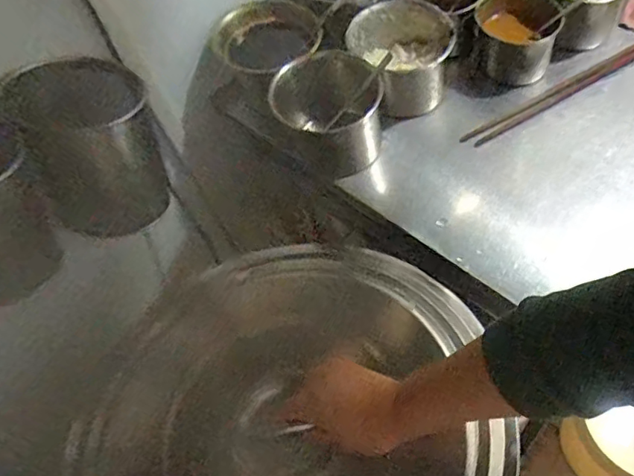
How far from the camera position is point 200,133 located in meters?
0.851

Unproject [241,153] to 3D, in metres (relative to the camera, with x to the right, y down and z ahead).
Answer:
(-0.095, -0.118, 0.861)

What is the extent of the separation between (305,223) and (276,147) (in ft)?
0.399

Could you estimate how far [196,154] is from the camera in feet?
2.831

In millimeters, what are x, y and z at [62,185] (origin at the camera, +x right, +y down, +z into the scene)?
(-264, -52, 699)

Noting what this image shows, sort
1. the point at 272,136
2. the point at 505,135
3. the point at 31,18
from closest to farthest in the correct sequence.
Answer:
the point at 31,18
the point at 505,135
the point at 272,136

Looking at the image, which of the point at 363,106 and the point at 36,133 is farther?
the point at 363,106

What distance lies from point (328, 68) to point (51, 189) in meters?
0.347

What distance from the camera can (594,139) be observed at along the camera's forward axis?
69.9 cm

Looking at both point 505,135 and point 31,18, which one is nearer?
point 31,18

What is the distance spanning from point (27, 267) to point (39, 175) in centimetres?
10.6

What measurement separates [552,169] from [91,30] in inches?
21.51

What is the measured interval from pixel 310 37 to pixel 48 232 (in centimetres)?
41.1

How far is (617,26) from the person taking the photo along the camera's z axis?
77.9cm

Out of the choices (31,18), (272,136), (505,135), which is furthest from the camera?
(272,136)

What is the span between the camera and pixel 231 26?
789mm

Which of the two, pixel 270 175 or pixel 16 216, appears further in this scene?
pixel 270 175

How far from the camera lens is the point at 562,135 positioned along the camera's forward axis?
0.707 meters

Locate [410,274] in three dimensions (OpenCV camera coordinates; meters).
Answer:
(0.117, 0.045, 0.657)

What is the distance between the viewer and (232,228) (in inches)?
35.51

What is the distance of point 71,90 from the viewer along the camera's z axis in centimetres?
67.3

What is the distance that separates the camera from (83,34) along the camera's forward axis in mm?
678
